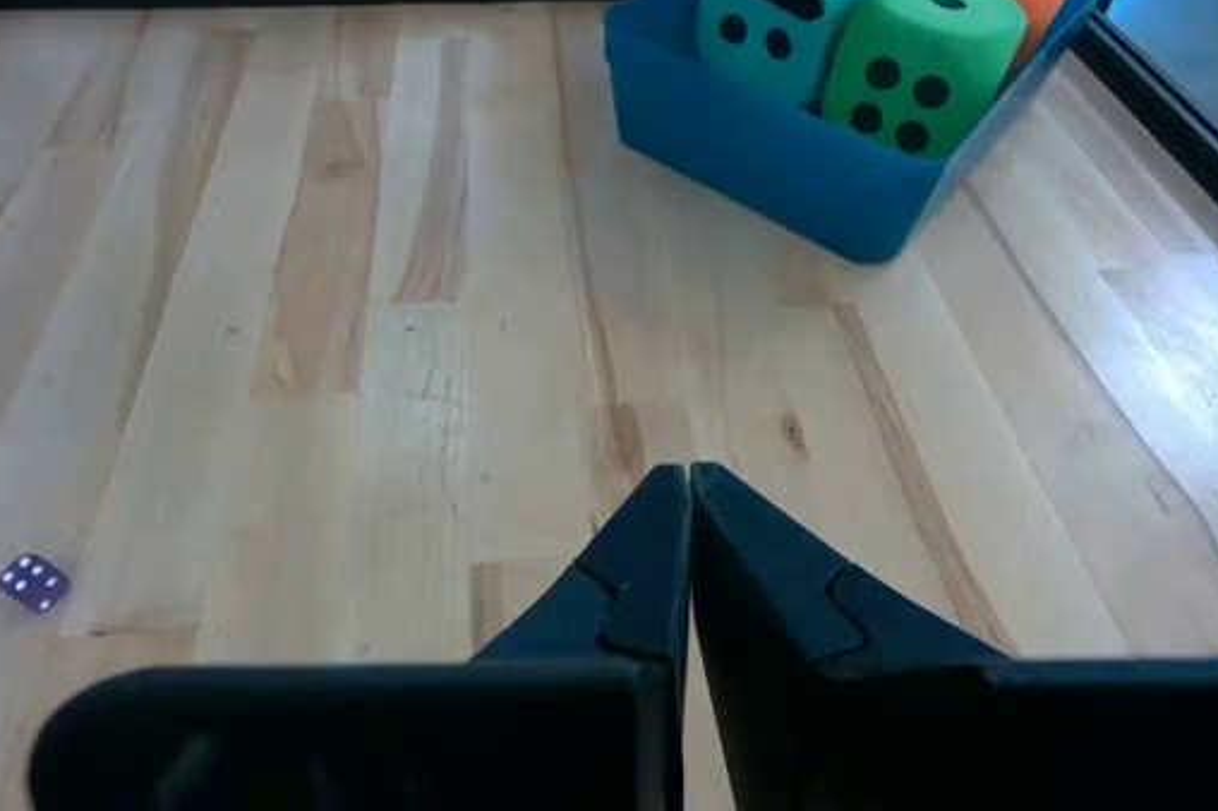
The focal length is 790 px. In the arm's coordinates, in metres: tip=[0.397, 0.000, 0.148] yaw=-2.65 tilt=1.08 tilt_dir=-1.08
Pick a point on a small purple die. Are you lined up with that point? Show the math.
Small purple die: at (34, 581)
Going straight down, the gripper lands at: (663, 799)
Error right in the picture ≈ -0.200 m
Error up in the picture ≈ 0.056 m
Picture right, in the arm's axes = (cos(yaw), sin(yaw)) = (cos(-2.65), sin(-2.65)) = (-0.882, -0.472)
Picture up, in the arm's axes = (-sin(yaw), cos(yaw)) = (0.472, -0.882)
Move = error right · picture right + error up · picture up = -0.200 · (-0.882, -0.472) + 0.056 · (0.472, -0.882) = (0.203, 0.045) m
Goal = tip + move = (0.397, 0.000) + (0.203, 0.045) = (0.600, 0.045) m
Distance to move = √(0.203² + 0.045²) = 0.208 m
Lined up (within 0.02 m)? 0.208 ≥ 0.02, so no
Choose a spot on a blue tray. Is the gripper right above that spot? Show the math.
Blue tray: at (732, 137)
Going straight down, the gripper lands at: (663, 799)
Error right in the picture ≈ 0.040 m
Error up in the picture ≈ 0.278 m
Picture right, in the arm's axes = (cos(yaw), sin(yaw)) = (cos(-2.65), sin(-2.65)) = (-0.882, -0.472)
Picture up, in the arm's axes = (-sin(yaw), cos(yaw)) = (0.472, -0.882)
Move = error right · picture right + error up · picture up = 0.040 · (-0.882, -0.472) + 0.278 · (0.472, -0.882) = (0.096, -0.264) m
Goal = tip + move = (0.397, 0.000) + (0.096, -0.264) = (0.493, -0.264) m
Distance to move = √(0.096² + (-0.264)²) = 0.281 m
Lined up (within 0.02 m)? 0.281 ≥ 0.02, so no
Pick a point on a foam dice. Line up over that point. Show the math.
Foam dice: at (933, 27)
Going straight down, the gripper lands at: (663, 799)
Error right in the picture ≈ 0.132 m
Error up in the picture ≈ 0.305 m
Picture right, in the arm's axes = (cos(yaw), sin(yaw)) = (cos(-2.65), sin(-2.65)) = (-0.882, -0.472)
Picture up, in the arm's axes = (-sin(yaw), cos(yaw)) = (0.472, -0.882)
Move = error right · picture right + error up · picture up = 0.132 · (-0.882, -0.472) + 0.305 · (0.472, -0.882) = (0.028, -0.331) m
Goal = tip + move = (0.397, 0.000) + (0.028, -0.331) = (0.425, -0.331) m
Distance to move = √(0.028² + (-0.331)²) = 0.332 m
Lined up already (within 0.02 m)? 0.332 ≥ 0.02, so no
